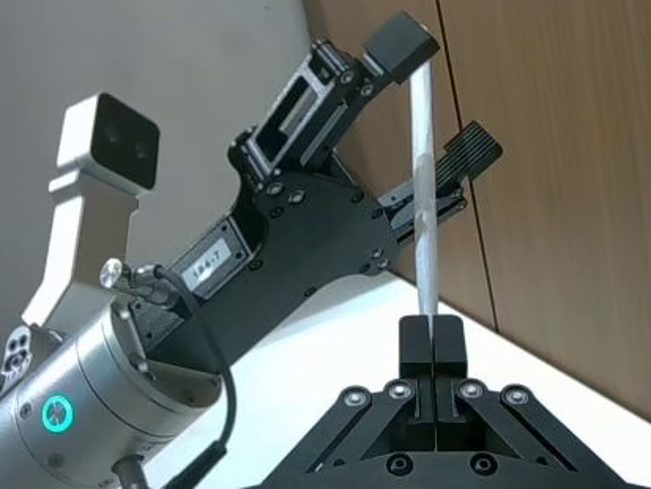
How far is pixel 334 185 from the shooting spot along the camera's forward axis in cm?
22.2

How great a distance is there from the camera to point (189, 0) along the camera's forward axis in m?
0.794

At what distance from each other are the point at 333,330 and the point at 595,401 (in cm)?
32.9

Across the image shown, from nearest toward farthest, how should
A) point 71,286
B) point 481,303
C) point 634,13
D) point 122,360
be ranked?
point 122,360, point 71,286, point 634,13, point 481,303

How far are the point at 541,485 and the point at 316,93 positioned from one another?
0.448ft

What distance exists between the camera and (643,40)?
0.340 m

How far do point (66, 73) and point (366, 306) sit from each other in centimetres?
46.8

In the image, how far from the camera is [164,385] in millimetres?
247

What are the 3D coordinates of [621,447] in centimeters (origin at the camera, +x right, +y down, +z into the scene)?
(21.7, 14.9, 44.4)

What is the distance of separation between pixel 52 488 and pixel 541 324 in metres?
0.429

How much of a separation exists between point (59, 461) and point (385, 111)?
22.20 inches

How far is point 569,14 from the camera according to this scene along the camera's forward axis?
38.9cm

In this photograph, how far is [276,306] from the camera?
0.816ft

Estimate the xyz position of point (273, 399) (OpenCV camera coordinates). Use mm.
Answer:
(-51, 157, 653)

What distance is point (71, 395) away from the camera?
0.243 meters

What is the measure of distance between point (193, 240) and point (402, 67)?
72.9 centimetres

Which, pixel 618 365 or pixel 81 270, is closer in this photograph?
pixel 81 270

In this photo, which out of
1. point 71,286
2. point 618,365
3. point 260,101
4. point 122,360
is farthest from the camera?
point 260,101

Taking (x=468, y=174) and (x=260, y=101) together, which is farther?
(x=260, y=101)

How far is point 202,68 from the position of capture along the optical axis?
2.701ft

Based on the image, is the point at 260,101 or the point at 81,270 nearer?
the point at 81,270

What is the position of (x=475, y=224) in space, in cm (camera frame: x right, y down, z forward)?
(15.0, -2.0, 61.0)

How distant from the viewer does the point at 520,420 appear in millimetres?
140
